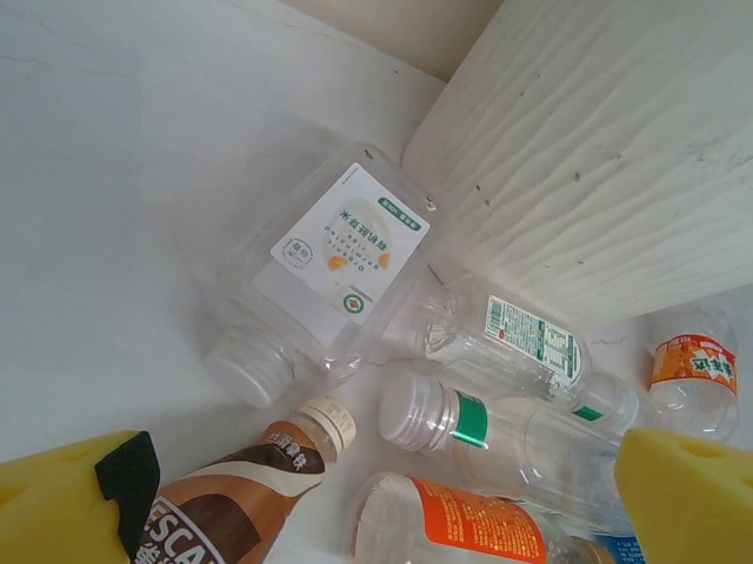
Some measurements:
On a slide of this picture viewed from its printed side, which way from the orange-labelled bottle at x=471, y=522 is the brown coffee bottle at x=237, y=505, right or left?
Left.

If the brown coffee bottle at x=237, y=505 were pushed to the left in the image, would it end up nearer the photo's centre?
No.

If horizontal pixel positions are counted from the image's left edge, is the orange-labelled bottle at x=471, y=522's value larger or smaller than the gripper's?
Larger.

